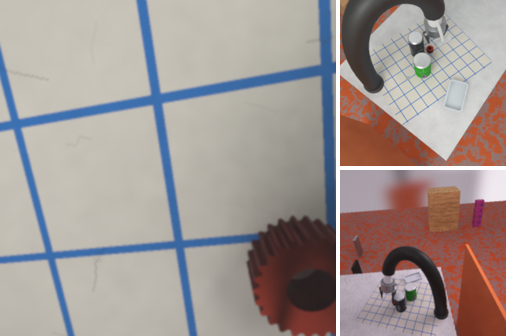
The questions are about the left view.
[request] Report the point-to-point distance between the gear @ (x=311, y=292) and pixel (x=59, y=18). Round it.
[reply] 0.12 m
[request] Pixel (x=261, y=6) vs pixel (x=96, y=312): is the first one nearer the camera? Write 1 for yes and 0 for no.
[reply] 1
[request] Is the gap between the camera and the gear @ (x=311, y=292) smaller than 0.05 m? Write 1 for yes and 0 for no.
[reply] 0
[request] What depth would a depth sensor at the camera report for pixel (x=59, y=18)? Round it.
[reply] 0.12 m
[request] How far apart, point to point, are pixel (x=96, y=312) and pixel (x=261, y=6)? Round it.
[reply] 0.13 m
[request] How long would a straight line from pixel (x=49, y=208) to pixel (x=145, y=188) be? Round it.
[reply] 0.04 m
